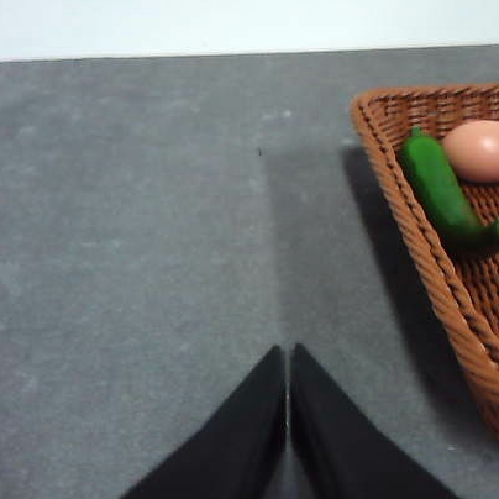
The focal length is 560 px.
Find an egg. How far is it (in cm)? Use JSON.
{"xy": [486, 151], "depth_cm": 37.9}
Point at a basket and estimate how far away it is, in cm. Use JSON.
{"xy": [478, 336], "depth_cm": 20.4}
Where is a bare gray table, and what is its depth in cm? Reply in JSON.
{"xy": [106, 248], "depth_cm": 36.1}
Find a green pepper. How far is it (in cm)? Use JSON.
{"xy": [447, 189], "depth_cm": 34.2}
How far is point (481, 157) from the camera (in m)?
0.380
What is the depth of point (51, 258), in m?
0.352
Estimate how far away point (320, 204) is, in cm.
40.3
